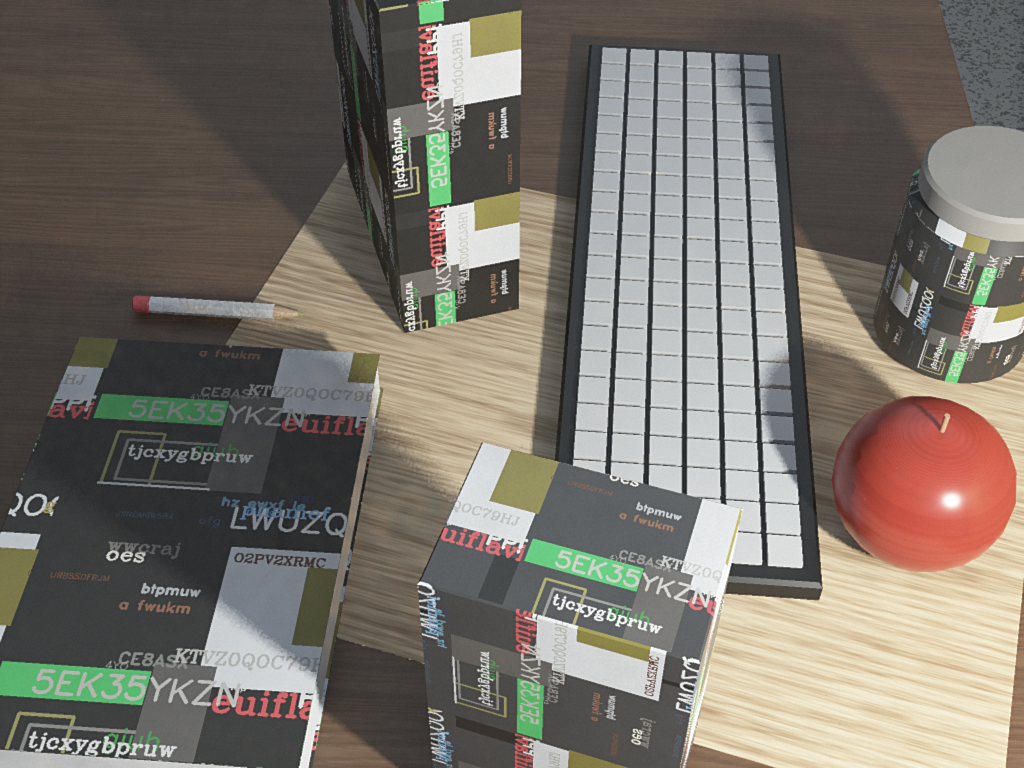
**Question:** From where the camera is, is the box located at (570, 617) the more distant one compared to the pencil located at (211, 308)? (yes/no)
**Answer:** No

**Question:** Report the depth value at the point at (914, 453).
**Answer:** Estimated at 24.3 in.

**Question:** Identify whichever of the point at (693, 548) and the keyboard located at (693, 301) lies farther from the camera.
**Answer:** The keyboard located at (693, 301) is more distant.

